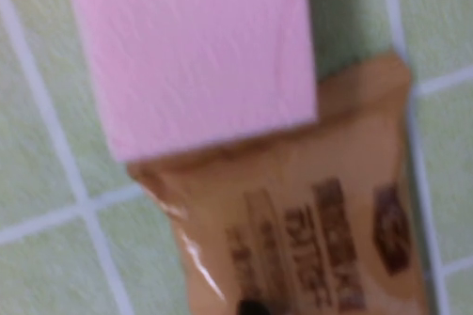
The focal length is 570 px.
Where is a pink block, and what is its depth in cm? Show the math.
Pixel: (198, 43)
Edges: (88, 58), (310, 30)
Apparent size = sqrt((310 - 88)^2 + (58 - 30)^2) = 224 px
Real size ≈ 3.6 cm
Depth = focal length * real size / apparent size = 570 * 3.6 / 224 = 9.2 cm
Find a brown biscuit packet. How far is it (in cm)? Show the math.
Pixel: (290, 221)
Edges: (182, 253), (411, 230)
Apparent size = sqrt((411 - 182)^2 + (253 - 230)^2) = 230 px
Real size ≈ 5.1 cm
Depth = focal length * real size / apparent size = 570 * 5.1 / 230 = 12.6 cm
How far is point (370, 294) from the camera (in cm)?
12.7
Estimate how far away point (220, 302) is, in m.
0.122
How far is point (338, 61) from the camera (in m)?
0.131
